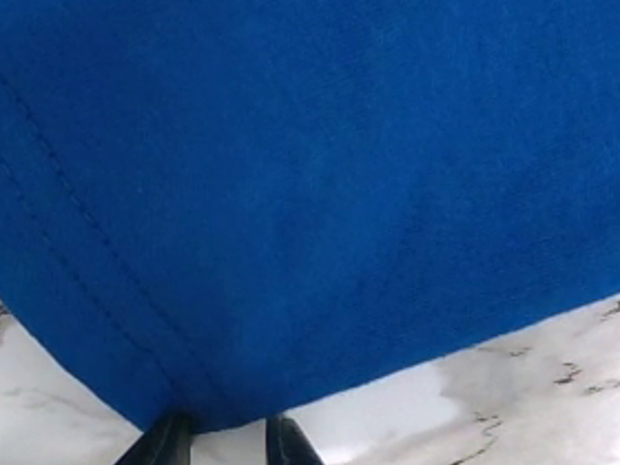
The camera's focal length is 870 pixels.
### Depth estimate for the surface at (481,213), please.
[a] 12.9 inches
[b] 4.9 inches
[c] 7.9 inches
b

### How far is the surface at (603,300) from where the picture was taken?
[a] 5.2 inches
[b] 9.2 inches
a

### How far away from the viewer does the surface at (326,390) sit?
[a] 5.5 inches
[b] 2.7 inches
a

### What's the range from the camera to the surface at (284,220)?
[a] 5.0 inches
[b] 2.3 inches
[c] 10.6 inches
a

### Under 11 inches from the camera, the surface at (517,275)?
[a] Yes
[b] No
a

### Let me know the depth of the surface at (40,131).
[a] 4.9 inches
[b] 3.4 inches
a

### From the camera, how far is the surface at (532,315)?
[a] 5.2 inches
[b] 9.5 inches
a

